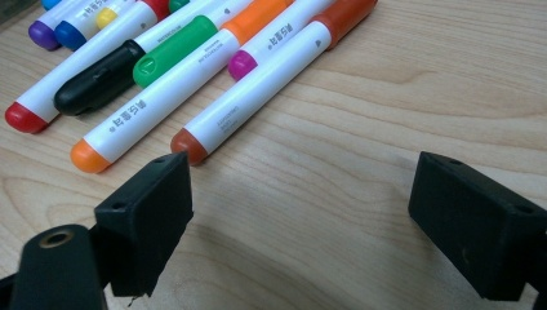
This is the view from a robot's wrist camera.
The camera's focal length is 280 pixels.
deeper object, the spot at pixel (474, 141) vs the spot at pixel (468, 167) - The spot at pixel (474, 141)
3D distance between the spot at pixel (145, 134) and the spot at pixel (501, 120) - 6 inches
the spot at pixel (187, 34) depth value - 5 inches
